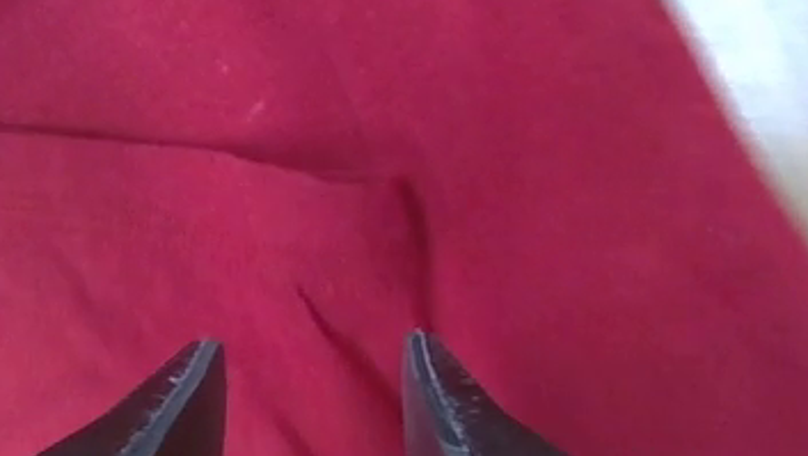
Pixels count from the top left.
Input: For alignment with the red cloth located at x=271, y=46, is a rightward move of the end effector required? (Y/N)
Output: N
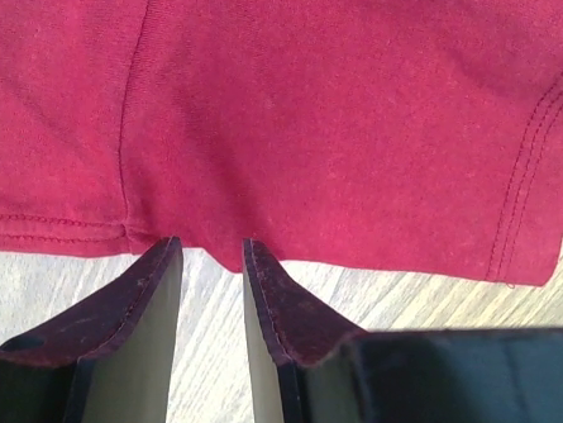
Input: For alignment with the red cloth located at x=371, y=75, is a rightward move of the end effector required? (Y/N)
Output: Y
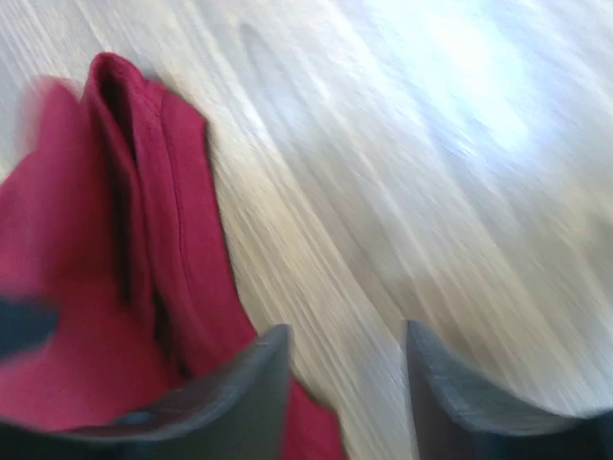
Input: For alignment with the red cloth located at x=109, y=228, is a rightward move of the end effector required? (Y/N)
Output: N
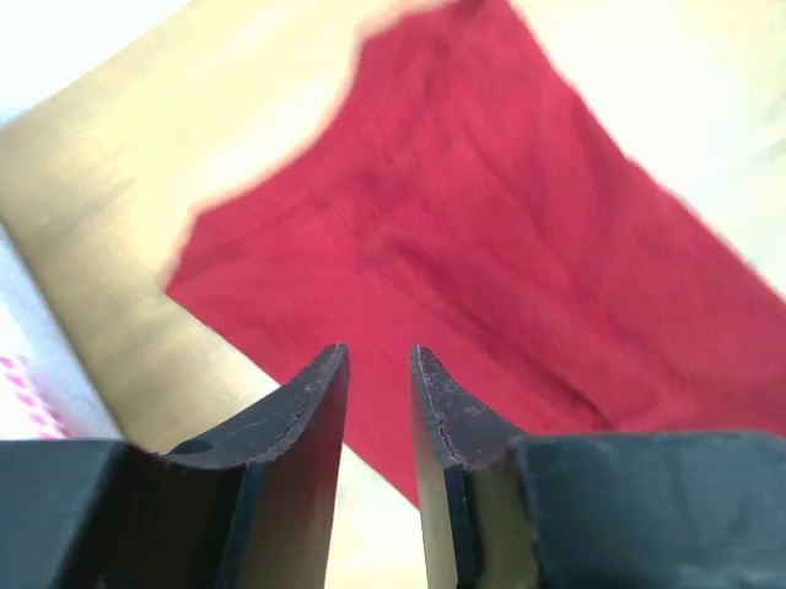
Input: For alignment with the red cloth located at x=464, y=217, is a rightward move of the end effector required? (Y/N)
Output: Y
